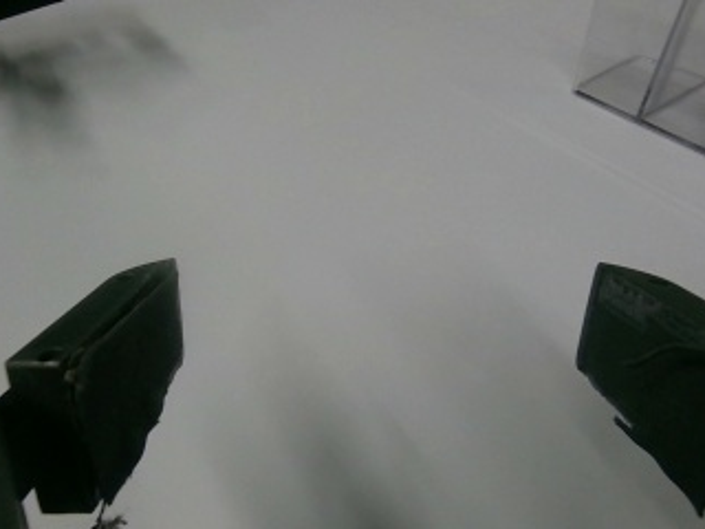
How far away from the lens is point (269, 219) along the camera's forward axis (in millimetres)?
227

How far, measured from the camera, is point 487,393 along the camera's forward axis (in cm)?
16.1

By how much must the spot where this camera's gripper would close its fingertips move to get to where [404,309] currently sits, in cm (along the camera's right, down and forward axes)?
(1.6, 1.1, 7.3)

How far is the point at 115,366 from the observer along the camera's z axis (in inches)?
2.64

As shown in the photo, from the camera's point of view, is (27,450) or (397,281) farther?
(397,281)

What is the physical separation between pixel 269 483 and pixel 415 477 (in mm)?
45

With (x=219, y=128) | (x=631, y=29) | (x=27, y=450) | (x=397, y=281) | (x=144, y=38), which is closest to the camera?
(x=27, y=450)

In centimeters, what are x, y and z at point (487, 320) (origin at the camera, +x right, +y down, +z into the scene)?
(5.0, 2.1, 18.0)

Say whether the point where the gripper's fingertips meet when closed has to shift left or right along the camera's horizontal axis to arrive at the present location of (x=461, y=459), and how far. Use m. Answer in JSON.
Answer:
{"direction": "right", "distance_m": 0.029}

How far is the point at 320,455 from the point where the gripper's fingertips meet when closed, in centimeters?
6.9

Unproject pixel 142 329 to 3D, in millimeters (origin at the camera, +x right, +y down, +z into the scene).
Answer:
(-33, 10, 74)

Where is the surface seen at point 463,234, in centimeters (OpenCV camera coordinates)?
(4.8, -1.3, 20.9)

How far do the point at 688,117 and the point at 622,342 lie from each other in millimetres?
197

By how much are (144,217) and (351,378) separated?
13.9 cm

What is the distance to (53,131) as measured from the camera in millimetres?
301

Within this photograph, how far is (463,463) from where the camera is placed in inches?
5.79

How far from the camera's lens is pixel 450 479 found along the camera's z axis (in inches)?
5.68

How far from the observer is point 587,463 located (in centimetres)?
14.4

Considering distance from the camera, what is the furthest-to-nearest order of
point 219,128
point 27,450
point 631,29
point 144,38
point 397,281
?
point 144,38
point 219,128
point 631,29
point 397,281
point 27,450

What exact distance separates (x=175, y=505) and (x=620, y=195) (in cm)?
21.4

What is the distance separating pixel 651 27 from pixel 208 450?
0.843 ft

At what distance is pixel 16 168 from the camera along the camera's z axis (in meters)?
0.28

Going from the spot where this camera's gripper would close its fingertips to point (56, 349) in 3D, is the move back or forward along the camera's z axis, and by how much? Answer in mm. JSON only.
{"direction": "back", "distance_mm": 52}

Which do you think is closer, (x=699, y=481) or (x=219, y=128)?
(x=699, y=481)

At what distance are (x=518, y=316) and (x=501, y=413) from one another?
0.129 feet

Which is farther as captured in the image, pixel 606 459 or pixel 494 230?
pixel 494 230

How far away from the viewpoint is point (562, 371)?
0.537 feet
